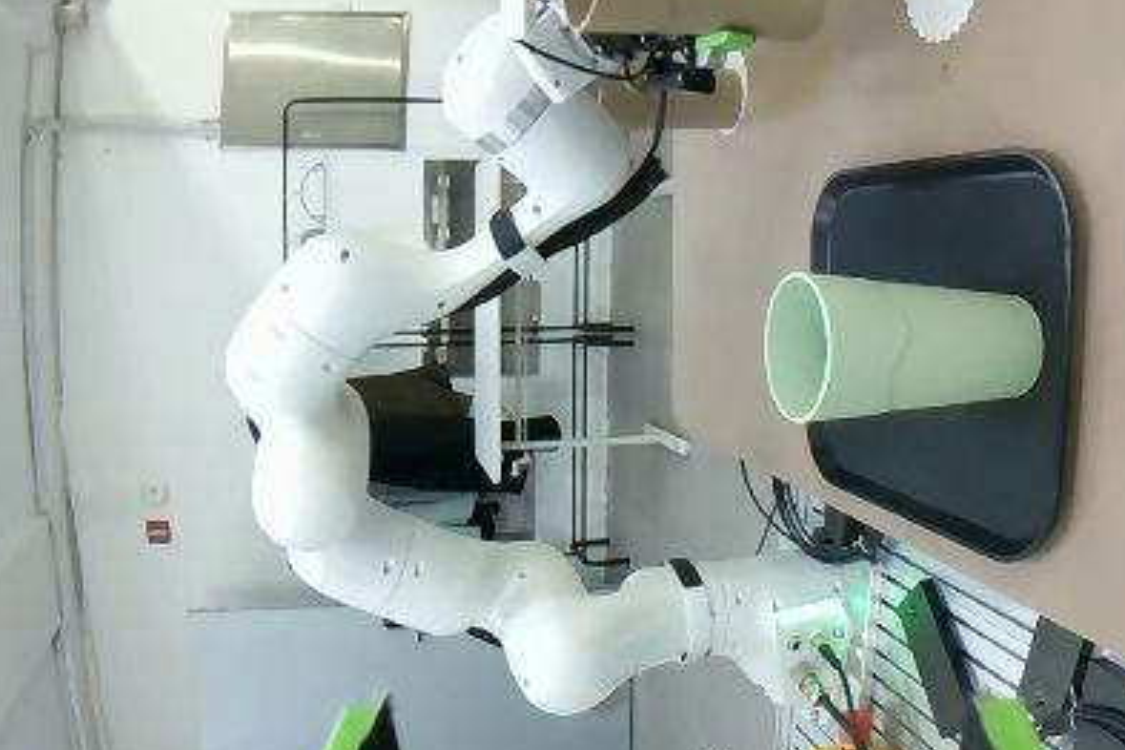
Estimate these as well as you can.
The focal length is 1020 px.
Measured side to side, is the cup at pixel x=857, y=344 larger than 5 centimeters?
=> Yes.
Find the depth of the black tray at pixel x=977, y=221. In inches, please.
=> About 26.0 inches from the camera.
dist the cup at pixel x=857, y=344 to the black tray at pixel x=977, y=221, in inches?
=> Around 7.3 inches, point to point.
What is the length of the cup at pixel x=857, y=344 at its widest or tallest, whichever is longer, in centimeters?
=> Around 17.6 centimeters, longest side.
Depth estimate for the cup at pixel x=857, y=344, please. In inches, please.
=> 21.7 inches.
